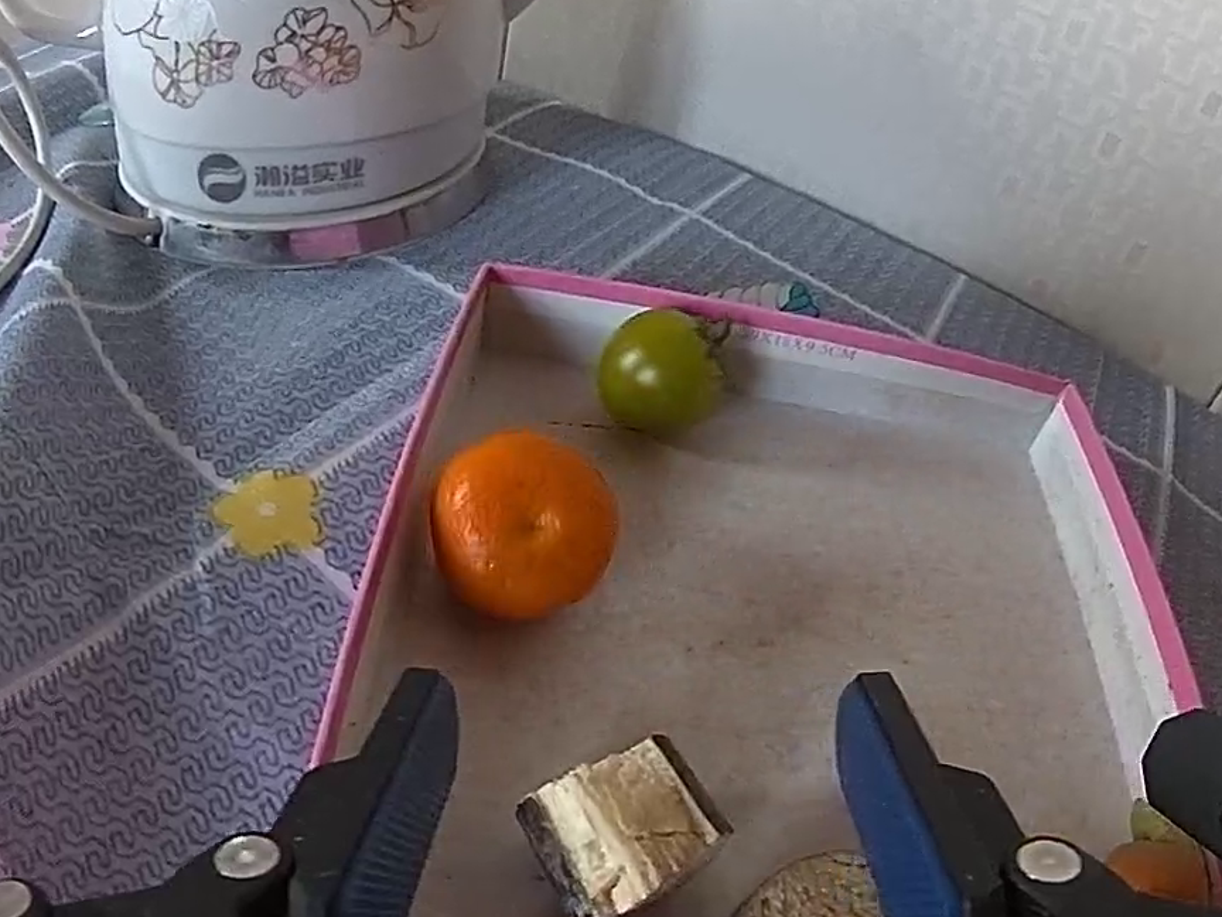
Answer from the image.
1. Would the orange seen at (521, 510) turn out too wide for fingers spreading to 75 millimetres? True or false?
false
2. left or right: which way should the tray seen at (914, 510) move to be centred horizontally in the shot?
left
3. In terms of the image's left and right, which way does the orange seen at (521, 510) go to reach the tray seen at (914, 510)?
right
